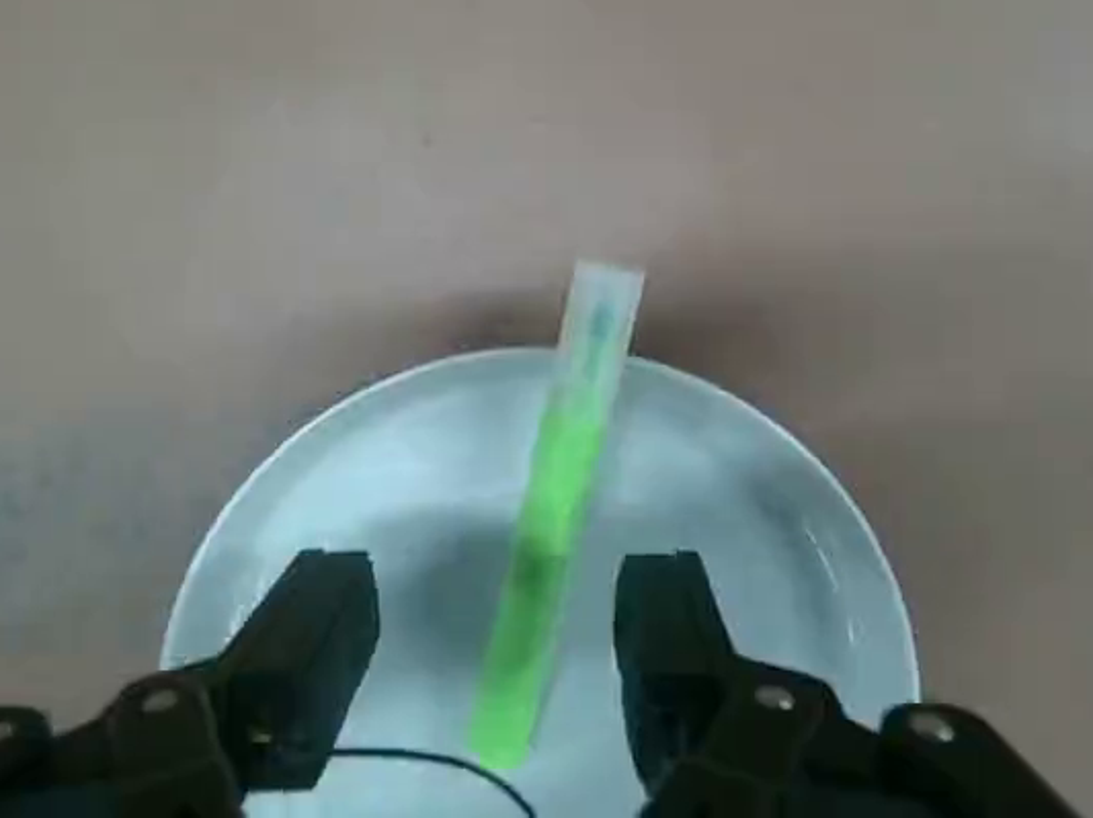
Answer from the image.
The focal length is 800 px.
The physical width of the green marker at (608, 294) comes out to 0.6 inches.
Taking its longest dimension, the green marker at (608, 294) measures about 5.0 inches.
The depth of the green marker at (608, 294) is 7.0 inches.
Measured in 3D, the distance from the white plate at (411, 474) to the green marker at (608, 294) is 2.7 inches.
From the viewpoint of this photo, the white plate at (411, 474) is 7.9 inches away.
